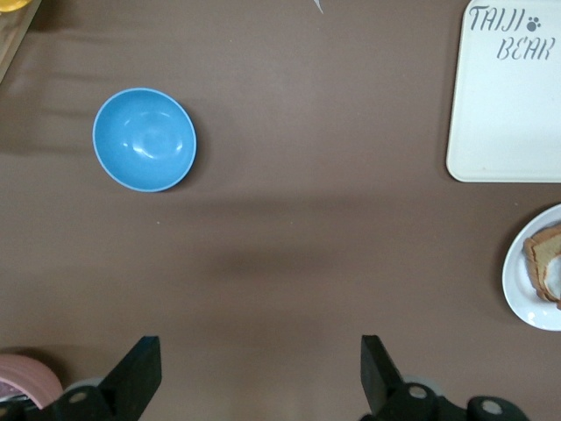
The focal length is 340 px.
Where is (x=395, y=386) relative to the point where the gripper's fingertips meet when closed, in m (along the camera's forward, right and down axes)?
(-0.053, 0.047, -0.006)

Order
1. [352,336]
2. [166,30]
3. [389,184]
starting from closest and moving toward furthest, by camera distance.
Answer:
[166,30], [389,184], [352,336]

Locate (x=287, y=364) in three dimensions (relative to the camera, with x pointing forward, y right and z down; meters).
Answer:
(0.590, 0.007, 0.261)

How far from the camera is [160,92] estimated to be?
477 mm

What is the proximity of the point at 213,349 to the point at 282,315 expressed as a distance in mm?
134

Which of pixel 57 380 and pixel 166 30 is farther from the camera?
pixel 57 380

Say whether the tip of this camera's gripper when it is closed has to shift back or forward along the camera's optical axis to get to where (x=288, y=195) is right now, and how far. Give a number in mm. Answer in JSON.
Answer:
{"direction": "forward", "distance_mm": 356}

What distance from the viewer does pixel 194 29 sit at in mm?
461

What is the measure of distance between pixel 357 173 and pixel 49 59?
0.462 m

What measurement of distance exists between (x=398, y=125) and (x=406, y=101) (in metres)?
0.036

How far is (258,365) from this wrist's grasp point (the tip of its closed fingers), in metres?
0.470

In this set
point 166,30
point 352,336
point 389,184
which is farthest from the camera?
point 352,336

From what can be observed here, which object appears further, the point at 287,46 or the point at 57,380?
the point at 57,380

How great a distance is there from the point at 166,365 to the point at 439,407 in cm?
58.0

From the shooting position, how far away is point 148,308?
55.5 cm

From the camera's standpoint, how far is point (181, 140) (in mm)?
483

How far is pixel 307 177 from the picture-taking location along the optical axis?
0.516m

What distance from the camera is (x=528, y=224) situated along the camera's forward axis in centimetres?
54.9

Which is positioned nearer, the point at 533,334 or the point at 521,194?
the point at 521,194

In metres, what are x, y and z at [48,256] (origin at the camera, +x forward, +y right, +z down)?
(0.527, -0.367, 0.066)

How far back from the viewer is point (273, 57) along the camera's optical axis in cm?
47.4

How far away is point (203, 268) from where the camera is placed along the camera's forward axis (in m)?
0.543

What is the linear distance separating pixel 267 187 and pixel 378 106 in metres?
0.201

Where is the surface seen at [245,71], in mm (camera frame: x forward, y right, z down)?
(477, -53, -201)

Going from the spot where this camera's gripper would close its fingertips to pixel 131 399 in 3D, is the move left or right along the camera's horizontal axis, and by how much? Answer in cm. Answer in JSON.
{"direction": "left", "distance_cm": 4.5}

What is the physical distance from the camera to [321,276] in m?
0.554

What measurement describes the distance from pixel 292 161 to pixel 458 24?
11.85 inches
